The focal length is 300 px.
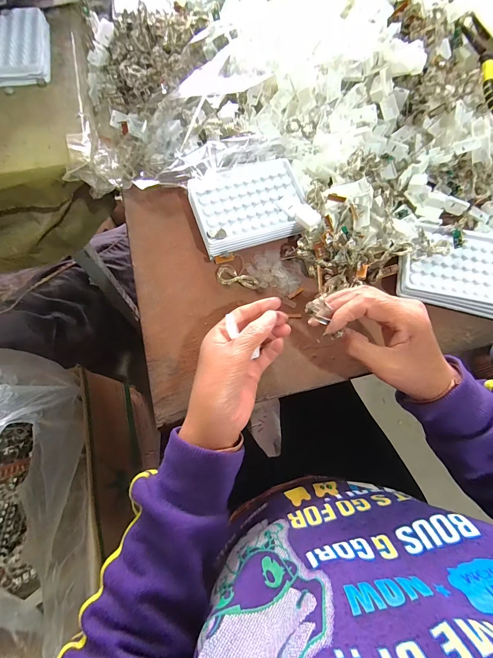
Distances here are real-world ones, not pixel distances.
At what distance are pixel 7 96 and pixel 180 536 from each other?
1.770ft

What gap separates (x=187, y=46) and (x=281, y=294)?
364 mm

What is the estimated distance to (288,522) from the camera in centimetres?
26.4

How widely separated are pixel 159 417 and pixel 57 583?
1.075 ft

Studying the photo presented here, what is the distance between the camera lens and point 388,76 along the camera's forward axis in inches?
14.77

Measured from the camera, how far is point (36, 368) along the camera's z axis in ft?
1.458

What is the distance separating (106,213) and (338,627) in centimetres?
54.8

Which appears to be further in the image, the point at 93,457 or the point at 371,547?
the point at 93,457

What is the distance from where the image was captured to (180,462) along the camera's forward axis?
23.6 centimetres

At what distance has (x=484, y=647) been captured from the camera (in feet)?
0.506

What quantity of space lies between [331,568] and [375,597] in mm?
31

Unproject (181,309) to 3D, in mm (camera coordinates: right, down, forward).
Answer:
(-74, -23, 345)

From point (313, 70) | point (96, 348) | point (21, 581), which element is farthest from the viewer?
point (96, 348)

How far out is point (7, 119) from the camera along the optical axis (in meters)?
0.373

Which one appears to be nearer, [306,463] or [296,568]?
[296,568]

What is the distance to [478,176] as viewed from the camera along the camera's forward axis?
0.405 m

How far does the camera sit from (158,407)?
12.05 inches

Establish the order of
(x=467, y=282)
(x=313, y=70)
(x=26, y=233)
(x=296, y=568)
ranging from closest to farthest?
(x=296, y=568)
(x=467, y=282)
(x=313, y=70)
(x=26, y=233)

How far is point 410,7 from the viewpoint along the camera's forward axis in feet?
1.281

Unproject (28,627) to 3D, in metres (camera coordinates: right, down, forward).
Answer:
(-0.306, 0.419, 0.426)

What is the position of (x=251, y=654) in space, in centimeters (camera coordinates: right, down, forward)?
(0.3, 19.6, 18.3)

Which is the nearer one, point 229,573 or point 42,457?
point 229,573

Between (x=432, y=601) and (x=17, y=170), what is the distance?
53.4 centimetres
